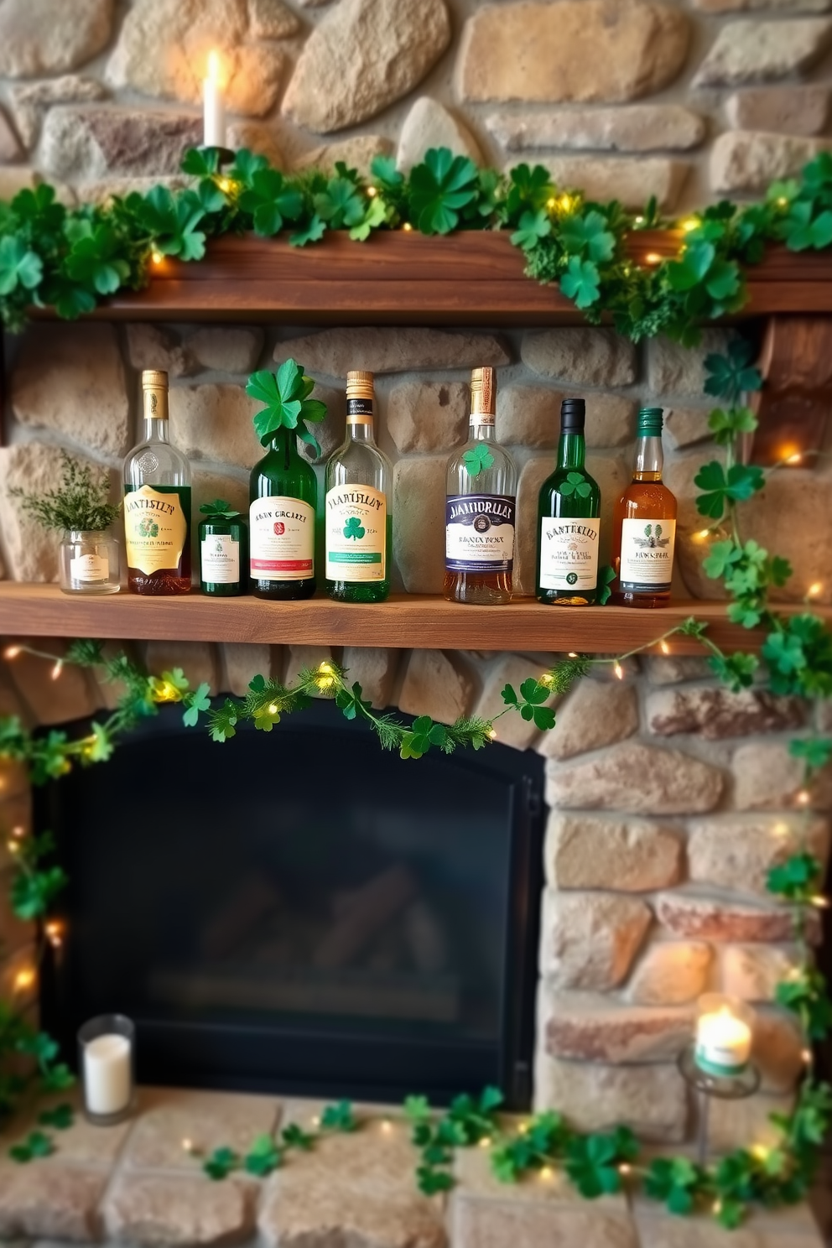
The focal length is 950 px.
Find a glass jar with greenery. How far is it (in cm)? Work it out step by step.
Location: (80, 527)
Opposite edges: (61, 450), (99, 593)
Apparent size = √((99 − 61)² + (593 − 450)²) = 148 px
Actual size ≈ 18.9 cm
Depth = focal length × actual size / apparent size = 950 × 18.9 / 148 = 121.3 cm
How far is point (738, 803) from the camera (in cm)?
129.4
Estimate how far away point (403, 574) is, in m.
1.281
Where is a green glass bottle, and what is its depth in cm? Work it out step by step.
Location: (358, 507)
Opposite edges: (358, 372), (358, 601)
Apparent size = 601 − 372 = 229 px
Actual size ≈ 28.4 cm
Depth = focal length × actual size / apparent size = 950 × 28.4 / 229 = 117.8 cm
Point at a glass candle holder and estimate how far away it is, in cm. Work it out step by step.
Location: (107, 1068)
Opposite edges: (107, 1015), (107, 1125)
Apparent size = 1125 − 1015 = 110 px
Actual size ≈ 16.1 cm
Depth = focal length × actual size / apparent size = 950 × 16.1 / 110 = 139.0 cm
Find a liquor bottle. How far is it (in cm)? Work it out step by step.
Location: (479, 508)
Opposite edges: (476, 603), (484, 368)
Apparent size = √((484 − 476)² + (603 − 368)²) = 235 px
Actual size ≈ 29.0 cm
Depth = focal length × actual size / apparent size = 950 × 29.0 / 235 = 117.2 cm
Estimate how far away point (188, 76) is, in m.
1.211
